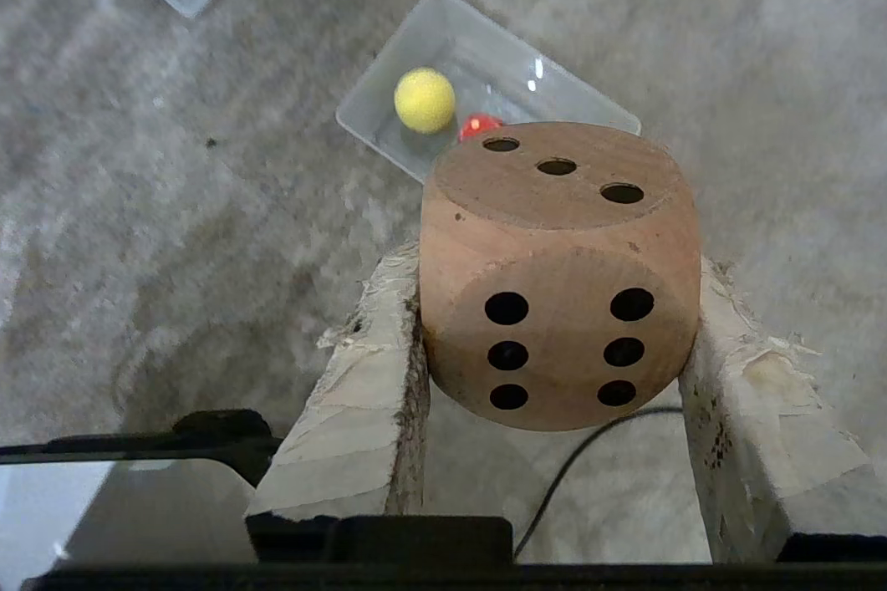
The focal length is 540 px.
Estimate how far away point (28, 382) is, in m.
0.629
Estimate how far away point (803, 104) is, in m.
0.591
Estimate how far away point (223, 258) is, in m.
0.623
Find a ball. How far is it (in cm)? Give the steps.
Location: (422, 90)
Edge pixels: (424, 68), (424, 133)
Span in pixels = 133 − 68 = 65 px
Actual span ≈ 6.7 cm
Distance = focal length × actual span / span in pixels = 540 × 6.7 / 65 = 55.7 cm
